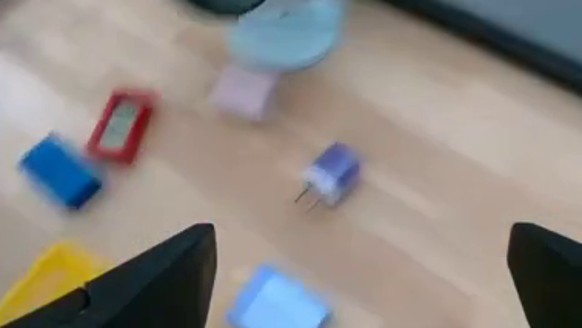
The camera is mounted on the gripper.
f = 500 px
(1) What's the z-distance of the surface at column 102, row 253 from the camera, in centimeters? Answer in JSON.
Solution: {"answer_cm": 38.1}
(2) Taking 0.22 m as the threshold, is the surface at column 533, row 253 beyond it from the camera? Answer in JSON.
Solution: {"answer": false}
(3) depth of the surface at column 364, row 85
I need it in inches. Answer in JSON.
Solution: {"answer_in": 16.6}
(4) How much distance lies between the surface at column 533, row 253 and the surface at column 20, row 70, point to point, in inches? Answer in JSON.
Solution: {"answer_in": 19.3}
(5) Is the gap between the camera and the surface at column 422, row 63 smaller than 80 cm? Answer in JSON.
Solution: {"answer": true}
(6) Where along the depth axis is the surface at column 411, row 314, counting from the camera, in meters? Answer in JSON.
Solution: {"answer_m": 0.333}
